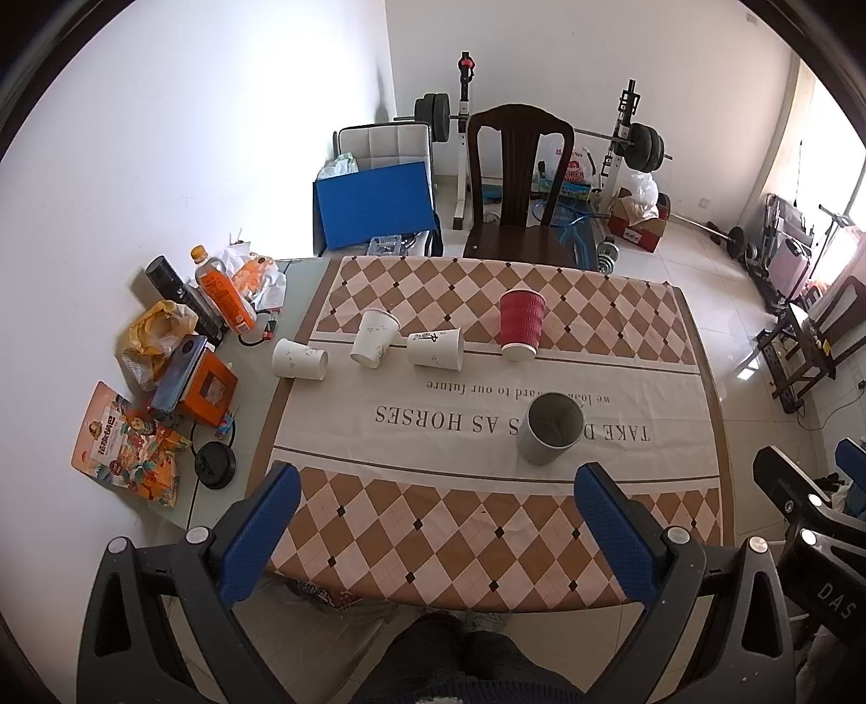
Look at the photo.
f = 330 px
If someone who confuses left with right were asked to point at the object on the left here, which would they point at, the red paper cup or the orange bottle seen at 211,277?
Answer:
the red paper cup
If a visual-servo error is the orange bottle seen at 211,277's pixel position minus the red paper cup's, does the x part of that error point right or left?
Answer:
left
